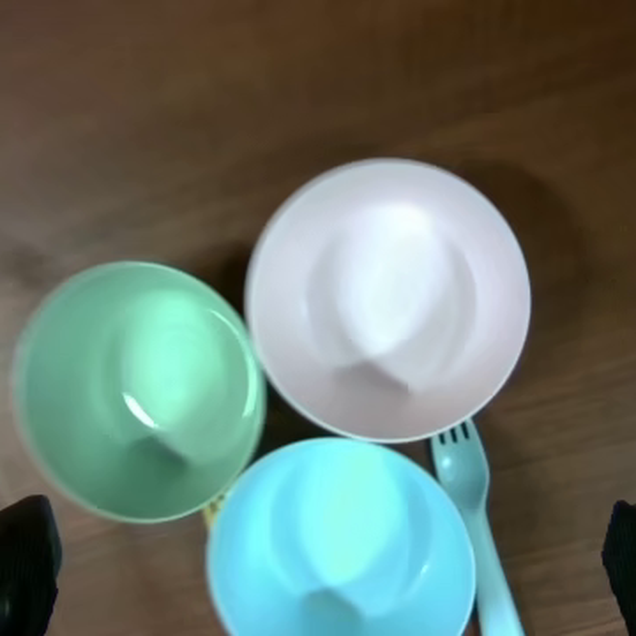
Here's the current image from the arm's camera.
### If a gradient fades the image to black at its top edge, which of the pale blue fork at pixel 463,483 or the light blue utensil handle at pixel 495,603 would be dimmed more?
The pale blue fork

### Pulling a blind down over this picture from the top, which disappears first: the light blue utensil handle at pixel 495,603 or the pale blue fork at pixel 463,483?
The pale blue fork

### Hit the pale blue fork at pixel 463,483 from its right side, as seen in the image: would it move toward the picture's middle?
Yes

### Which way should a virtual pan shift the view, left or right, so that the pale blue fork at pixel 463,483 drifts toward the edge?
Left

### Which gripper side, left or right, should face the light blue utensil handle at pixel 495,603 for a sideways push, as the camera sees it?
Right

